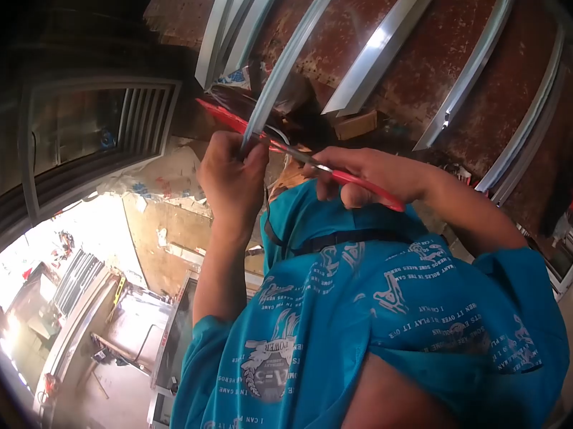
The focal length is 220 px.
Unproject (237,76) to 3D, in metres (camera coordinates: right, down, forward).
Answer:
(-0.166, -0.449, 0.605)

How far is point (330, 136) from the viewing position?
1411 mm

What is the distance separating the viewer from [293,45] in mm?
209

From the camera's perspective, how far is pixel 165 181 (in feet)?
3.311

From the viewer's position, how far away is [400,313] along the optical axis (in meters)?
0.150

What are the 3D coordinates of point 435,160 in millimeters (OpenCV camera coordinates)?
(1005, -372, 1212)

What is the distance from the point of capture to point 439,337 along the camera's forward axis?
0.409 feet

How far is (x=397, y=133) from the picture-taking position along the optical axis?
112.1 cm

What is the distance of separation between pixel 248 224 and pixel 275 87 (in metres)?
0.170

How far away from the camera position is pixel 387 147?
1184mm

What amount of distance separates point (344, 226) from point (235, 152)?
18.2 cm

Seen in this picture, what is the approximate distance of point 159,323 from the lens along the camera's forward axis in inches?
73.94

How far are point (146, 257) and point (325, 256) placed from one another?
203.1 cm

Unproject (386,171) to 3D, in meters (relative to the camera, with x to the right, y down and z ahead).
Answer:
(0.108, -0.047, 0.219)

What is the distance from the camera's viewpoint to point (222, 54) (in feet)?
1.119

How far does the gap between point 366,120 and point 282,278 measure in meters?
0.998

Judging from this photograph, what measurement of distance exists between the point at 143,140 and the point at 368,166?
4.836ft

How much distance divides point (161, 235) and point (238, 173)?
5.509ft
